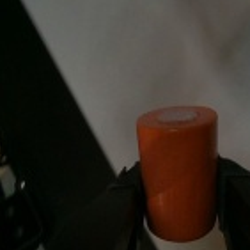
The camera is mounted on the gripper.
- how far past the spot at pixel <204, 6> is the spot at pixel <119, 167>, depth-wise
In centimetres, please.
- 4.8 centimetres
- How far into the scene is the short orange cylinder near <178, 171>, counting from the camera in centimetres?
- 9.8 centimetres
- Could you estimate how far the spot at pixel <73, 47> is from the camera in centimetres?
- 24.8 centimetres
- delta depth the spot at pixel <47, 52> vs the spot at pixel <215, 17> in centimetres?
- 8.9 centimetres
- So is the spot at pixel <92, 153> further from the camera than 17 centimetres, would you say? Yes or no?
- Yes
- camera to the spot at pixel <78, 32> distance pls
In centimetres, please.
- 24.4 centimetres
